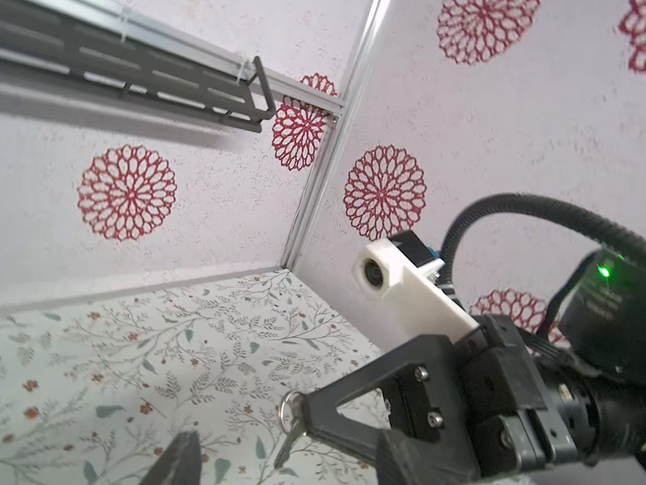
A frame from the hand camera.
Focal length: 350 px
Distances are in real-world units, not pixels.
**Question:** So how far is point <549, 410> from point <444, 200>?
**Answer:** 59.9 centimeters

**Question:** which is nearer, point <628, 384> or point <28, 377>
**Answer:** point <628, 384>

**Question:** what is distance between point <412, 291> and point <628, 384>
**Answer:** 12.4 centimeters

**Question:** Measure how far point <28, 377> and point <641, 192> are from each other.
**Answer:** 88.7 centimeters

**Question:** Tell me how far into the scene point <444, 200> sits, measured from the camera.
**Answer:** 72.9 centimeters

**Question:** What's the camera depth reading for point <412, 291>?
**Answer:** 23.4 centimeters

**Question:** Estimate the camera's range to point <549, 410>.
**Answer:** 16.6 centimeters

